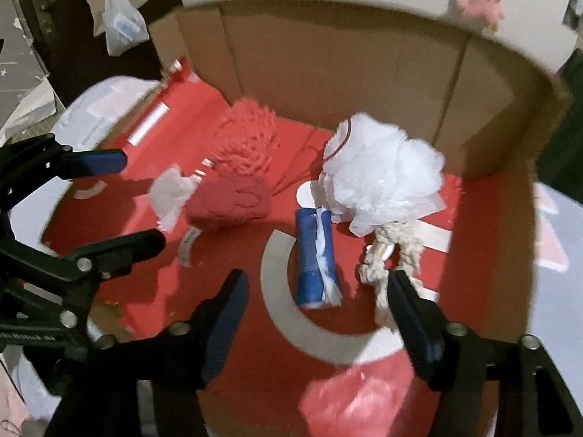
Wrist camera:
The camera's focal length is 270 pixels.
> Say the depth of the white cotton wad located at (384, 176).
Roughly 16.9 cm from the viewpoint.
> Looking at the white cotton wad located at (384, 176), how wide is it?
My estimate is 7.9 cm.
